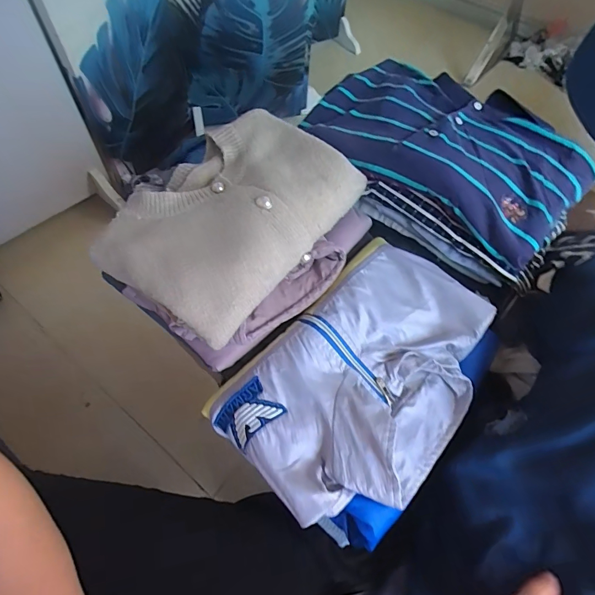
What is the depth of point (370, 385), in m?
0.390
